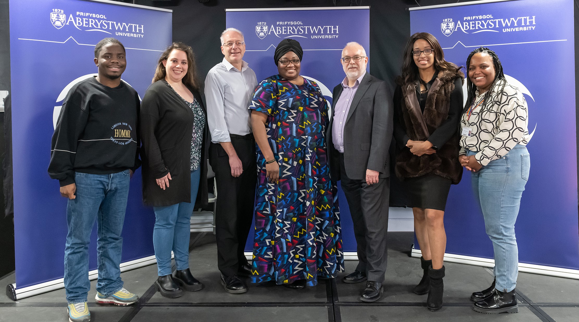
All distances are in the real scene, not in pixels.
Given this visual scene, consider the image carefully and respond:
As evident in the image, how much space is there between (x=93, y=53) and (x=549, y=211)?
392cm

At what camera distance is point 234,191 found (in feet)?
9.09

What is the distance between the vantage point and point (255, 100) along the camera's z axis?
2.63 meters

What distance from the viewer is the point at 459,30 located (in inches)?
127

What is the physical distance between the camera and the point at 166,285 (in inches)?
106

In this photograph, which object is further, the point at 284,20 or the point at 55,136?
the point at 284,20

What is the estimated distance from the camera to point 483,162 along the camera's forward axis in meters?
2.29

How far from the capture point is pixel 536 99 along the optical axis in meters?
3.04

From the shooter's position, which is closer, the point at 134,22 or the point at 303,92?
the point at 303,92

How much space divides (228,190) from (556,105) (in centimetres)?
271

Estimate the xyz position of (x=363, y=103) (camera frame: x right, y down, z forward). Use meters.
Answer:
(0.52, -0.40, 2.56)

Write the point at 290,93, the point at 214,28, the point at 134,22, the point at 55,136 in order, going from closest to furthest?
the point at 55,136 → the point at 290,93 → the point at 134,22 → the point at 214,28

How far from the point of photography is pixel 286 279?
270 cm

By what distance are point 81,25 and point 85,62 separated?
11.1 inches

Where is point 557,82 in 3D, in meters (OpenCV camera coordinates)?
(2.17, -0.63, 2.99)

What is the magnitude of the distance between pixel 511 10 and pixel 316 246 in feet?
8.32

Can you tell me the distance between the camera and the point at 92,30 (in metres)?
2.95

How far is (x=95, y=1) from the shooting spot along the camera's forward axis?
117 inches

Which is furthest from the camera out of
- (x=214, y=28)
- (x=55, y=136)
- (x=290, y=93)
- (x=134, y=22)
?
(x=214, y=28)

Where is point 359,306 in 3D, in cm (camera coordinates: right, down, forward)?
(47, 98, 249)

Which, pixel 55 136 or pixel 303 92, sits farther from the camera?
pixel 303 92

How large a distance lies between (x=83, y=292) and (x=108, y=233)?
386 millimetres

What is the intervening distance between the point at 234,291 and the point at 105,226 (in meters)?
1.00
